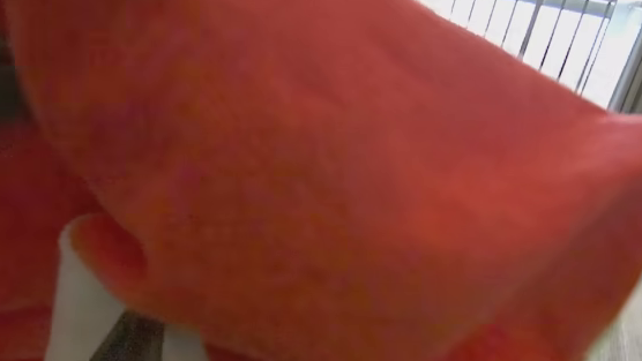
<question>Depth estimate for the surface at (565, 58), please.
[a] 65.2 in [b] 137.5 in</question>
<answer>b</answer>
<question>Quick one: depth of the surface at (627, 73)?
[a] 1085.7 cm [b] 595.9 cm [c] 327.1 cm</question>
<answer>c</answer>
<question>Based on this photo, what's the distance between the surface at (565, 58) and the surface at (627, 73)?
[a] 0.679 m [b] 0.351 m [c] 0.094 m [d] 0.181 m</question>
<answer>b</answer>
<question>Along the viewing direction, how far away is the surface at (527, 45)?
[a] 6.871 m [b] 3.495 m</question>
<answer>b</answer>
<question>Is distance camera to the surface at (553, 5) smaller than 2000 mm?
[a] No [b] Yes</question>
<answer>a</answer>
